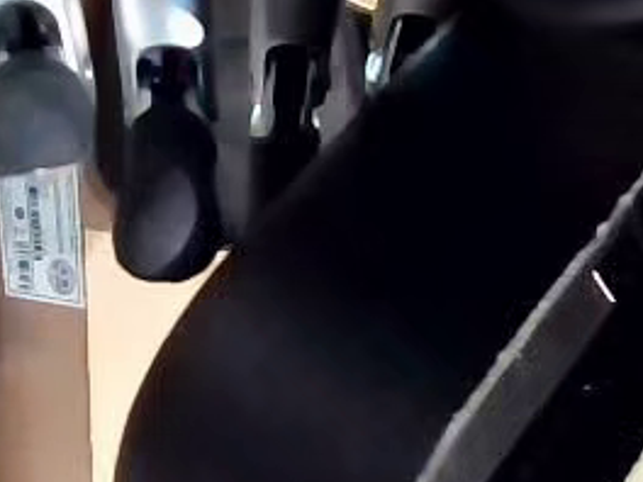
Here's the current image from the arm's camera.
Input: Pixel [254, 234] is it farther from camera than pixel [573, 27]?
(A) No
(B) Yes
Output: (B) Yes
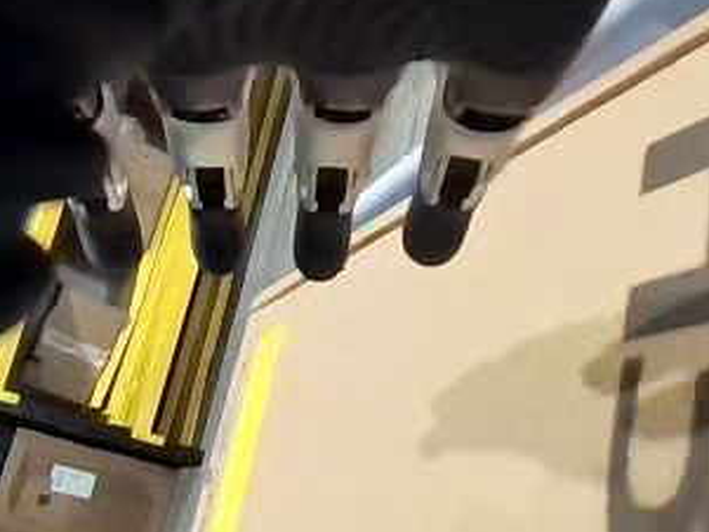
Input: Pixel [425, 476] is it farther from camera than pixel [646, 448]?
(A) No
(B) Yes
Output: (B) Yes
